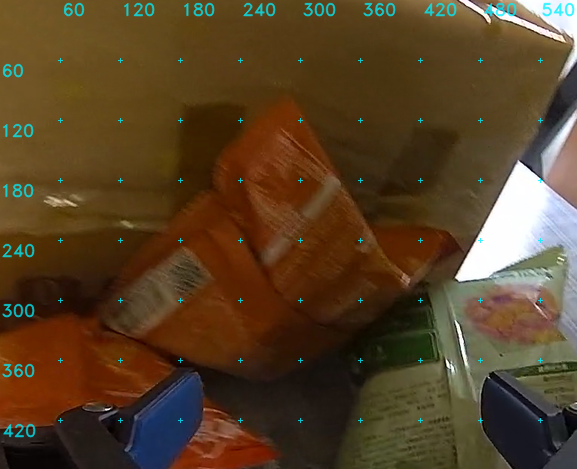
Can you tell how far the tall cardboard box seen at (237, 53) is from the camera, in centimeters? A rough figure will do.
21 cm
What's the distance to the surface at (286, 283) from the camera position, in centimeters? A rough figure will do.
21 cm
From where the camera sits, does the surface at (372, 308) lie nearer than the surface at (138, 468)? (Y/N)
N
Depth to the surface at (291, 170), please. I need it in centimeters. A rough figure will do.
20 cm
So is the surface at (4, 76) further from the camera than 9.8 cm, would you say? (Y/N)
Y
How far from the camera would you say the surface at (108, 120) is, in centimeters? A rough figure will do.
22 cm
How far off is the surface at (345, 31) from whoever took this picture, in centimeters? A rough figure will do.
22 cm
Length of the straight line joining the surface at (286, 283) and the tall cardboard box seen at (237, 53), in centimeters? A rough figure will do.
9 cm
